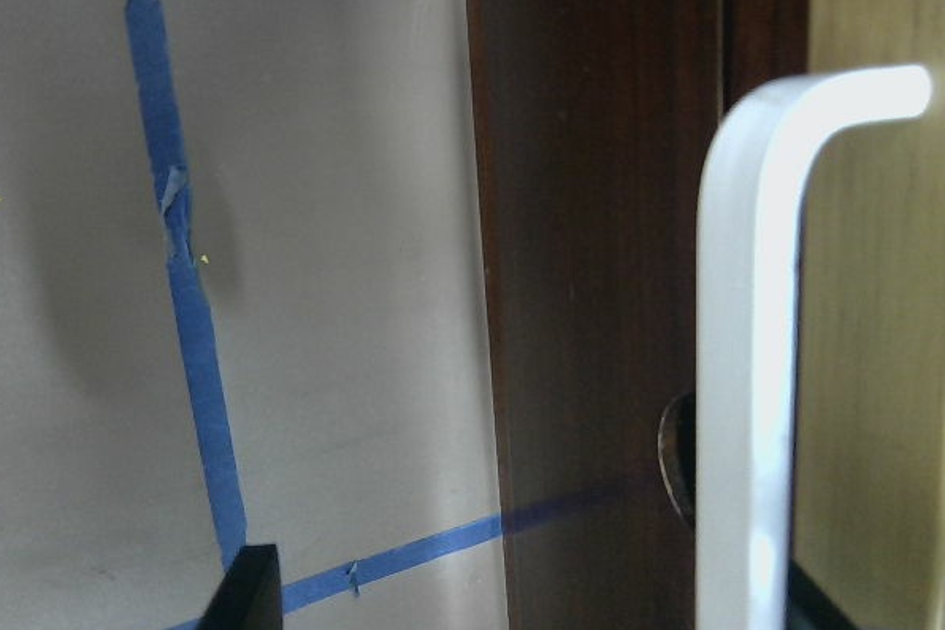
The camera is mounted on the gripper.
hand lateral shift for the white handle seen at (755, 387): 1.4 in to the right
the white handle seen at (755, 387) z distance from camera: 4.5 in
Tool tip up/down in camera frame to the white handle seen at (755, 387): Up
